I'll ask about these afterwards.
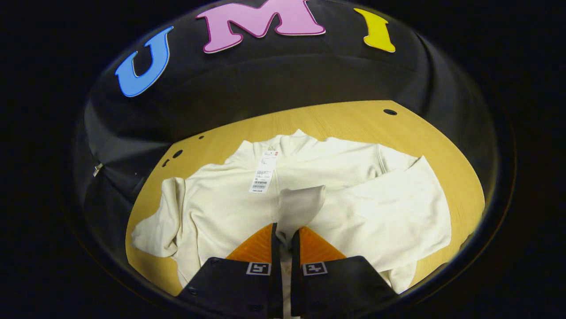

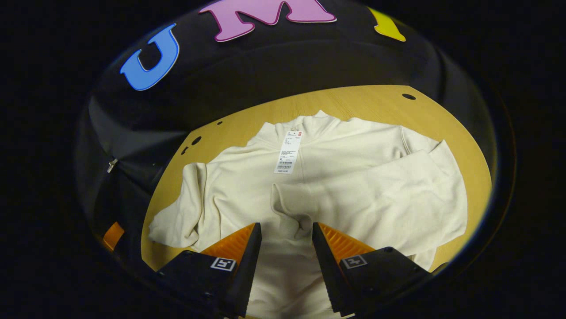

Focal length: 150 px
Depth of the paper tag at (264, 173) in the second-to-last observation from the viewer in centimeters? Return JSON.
{"value_cm": 29.2}

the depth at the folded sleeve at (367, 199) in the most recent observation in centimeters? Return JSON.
{"value_cm": 16.7}

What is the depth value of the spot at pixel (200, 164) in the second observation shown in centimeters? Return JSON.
{"value_cm": 32.4}

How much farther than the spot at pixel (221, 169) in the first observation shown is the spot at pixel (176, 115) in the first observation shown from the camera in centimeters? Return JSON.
{"value_cm": 15.6}

